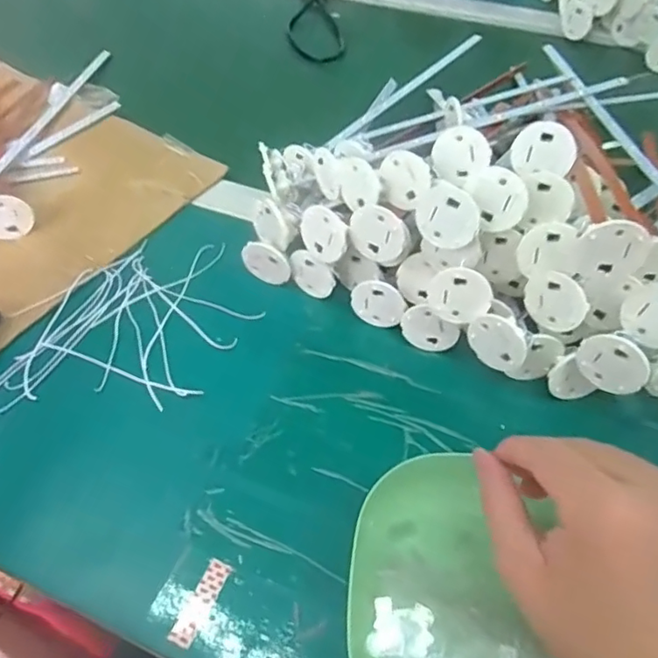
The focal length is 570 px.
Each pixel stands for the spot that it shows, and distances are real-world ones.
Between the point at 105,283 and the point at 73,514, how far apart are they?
0.179 meters

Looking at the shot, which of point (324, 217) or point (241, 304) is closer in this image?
point (324, 217)

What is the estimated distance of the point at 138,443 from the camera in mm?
363

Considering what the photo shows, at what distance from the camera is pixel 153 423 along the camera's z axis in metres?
0.370

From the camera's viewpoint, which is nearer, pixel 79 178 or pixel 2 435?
pixel 2 435

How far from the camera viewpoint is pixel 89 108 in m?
0.587

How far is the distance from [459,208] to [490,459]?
0.478 ft

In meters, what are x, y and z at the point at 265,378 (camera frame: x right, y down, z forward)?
(-0.043, 0.034, 0.388)

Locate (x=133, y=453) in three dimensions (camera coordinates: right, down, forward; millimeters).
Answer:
(-123, 79, 360)

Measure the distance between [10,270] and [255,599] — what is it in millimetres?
320

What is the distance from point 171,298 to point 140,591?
0.206 meters

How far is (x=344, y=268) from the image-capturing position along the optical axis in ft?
1.379

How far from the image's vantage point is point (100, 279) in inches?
17.43

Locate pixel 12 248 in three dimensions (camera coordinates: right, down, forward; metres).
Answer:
(-0.258, -0.065, 0.466)

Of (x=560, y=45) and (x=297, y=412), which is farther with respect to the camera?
(x=560, y=45)

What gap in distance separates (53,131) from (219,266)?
254 millimetres

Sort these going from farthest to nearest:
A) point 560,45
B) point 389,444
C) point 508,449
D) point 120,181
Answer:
point 560,45
point 120,181
point 389,444
point 508,449

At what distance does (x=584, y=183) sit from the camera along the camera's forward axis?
371mm

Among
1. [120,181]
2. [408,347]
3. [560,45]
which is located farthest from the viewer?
[560,45]

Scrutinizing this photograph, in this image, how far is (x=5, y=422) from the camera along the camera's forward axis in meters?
0.375

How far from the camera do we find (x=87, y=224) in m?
0.484

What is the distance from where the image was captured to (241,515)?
0.333 m

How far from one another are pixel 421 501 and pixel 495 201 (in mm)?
183
